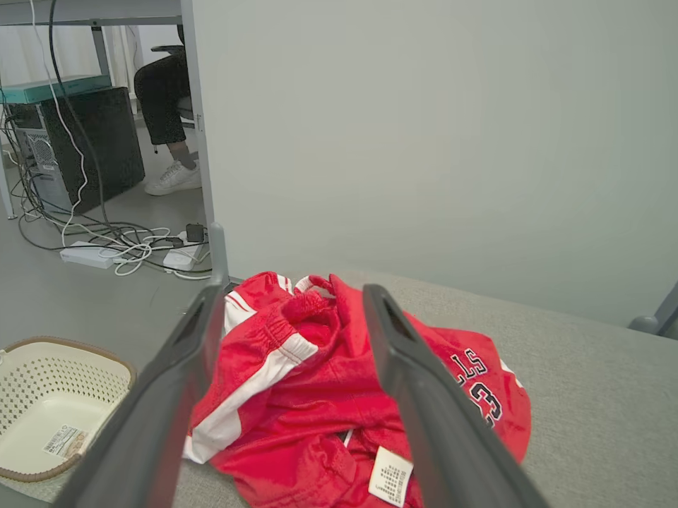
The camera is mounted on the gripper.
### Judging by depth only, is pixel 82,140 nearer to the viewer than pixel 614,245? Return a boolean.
false

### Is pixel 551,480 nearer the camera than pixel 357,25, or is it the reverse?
pixel 551,480

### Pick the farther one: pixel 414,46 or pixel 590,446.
pixel 414,46

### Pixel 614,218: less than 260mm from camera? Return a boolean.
false

